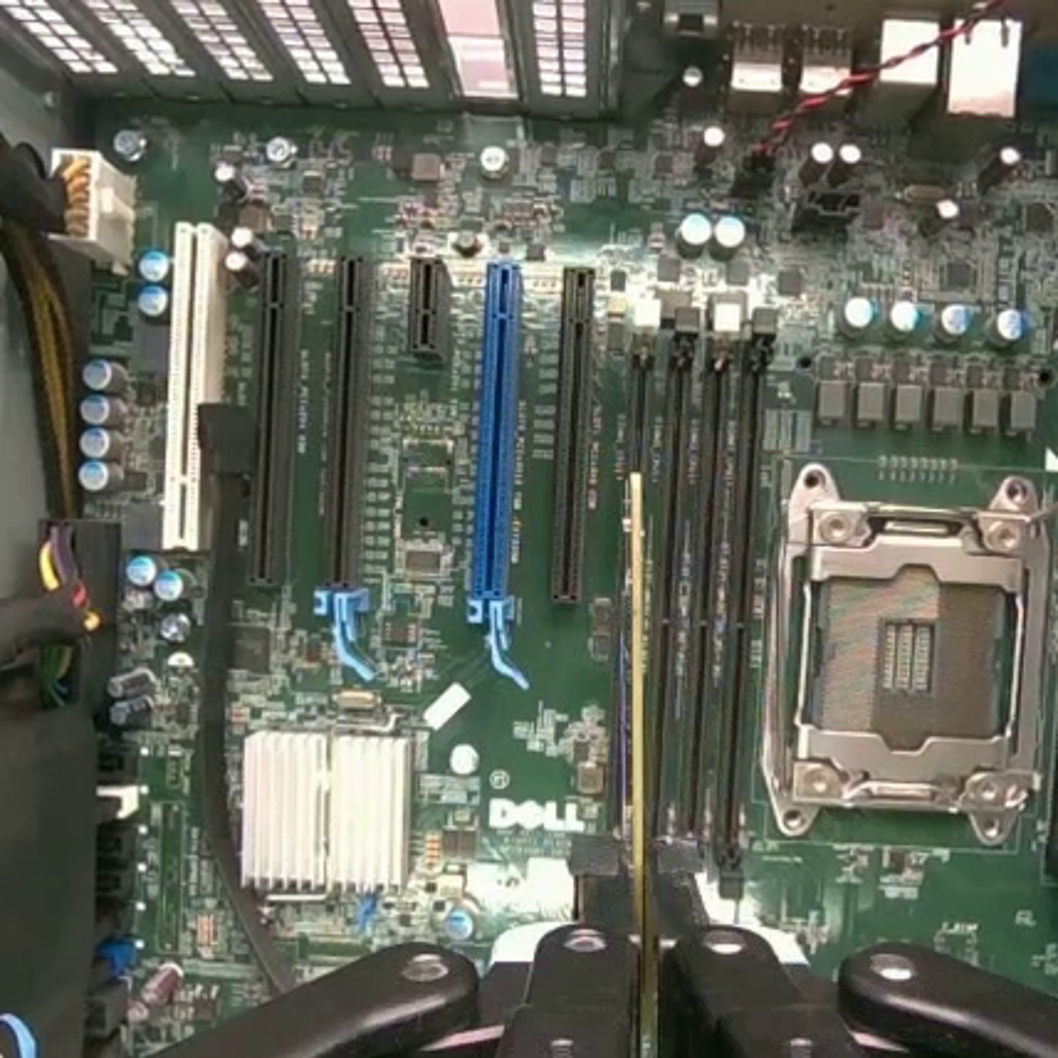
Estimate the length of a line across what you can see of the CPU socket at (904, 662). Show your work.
Real span ≈ 8.3 cm
Endpoints: (898, 810), (912, 508)
Apparent span = √((912 - 898)² + (810 - 508)²) = 302 px
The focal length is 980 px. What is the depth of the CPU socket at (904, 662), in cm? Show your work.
Distance from the camera = focal length × real span / apparent span = 980 × 8.3 / 302 = 26.9 cm
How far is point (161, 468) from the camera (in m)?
0.268
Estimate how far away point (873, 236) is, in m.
0.267
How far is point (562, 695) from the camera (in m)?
0.272
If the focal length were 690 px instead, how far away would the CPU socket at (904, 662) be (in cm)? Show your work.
Distance from the camera = focal length × real span / apparent span = 690 × 8.3 / 302 = 19.0 cm
